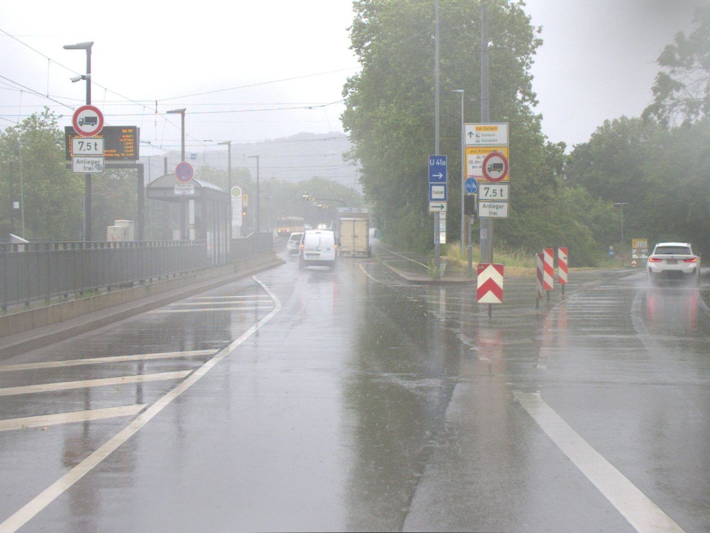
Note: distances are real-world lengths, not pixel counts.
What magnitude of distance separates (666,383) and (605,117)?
203 inches

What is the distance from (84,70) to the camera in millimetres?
28233

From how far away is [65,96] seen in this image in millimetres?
28224

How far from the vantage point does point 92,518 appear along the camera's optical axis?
2856cm

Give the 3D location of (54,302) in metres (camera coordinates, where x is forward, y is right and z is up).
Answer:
(23.16, -4.57, -0.54)

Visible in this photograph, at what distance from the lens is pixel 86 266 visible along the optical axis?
25.7 m

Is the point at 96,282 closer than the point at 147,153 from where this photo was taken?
Yes

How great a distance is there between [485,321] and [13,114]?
9718mm

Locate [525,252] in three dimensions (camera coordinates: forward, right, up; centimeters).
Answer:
(2930, 328, 27)

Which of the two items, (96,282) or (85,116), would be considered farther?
(85,116)

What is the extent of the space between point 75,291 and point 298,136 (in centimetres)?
632

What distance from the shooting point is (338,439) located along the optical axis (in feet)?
95.6

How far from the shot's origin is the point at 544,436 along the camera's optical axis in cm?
2912

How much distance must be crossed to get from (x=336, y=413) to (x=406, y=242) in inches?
139

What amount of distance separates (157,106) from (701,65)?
36.8m

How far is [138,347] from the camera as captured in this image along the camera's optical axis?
28495 millimetres

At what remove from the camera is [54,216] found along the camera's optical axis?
92.8ft

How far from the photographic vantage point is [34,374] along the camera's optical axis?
2822 cm

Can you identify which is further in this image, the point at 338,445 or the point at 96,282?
the point at 338,445

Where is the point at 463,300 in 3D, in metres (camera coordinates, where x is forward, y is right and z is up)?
(29.36, 2.10, -0.65)

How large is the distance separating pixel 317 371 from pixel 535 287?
451 centimetres
